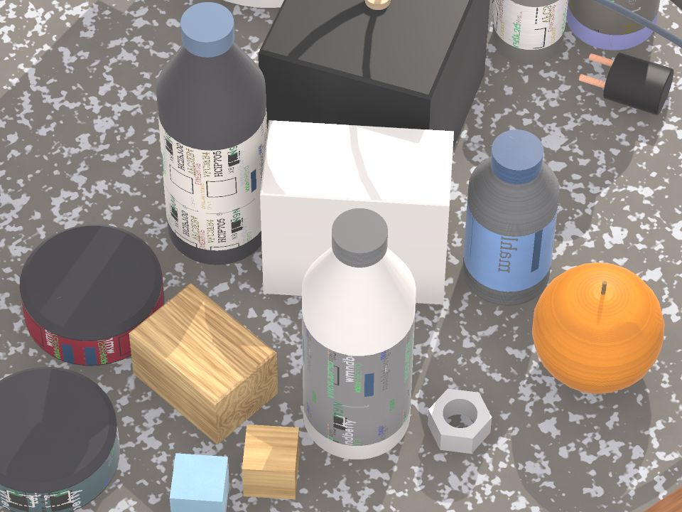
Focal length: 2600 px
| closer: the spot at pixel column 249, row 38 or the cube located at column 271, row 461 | cube located at column 271, row 461 |
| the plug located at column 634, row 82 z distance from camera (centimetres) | 165 |
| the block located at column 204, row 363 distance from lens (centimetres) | 150 |
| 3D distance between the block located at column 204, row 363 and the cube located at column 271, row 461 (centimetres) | 7 |
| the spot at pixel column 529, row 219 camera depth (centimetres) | 151 |
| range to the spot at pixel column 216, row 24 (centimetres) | 146 |
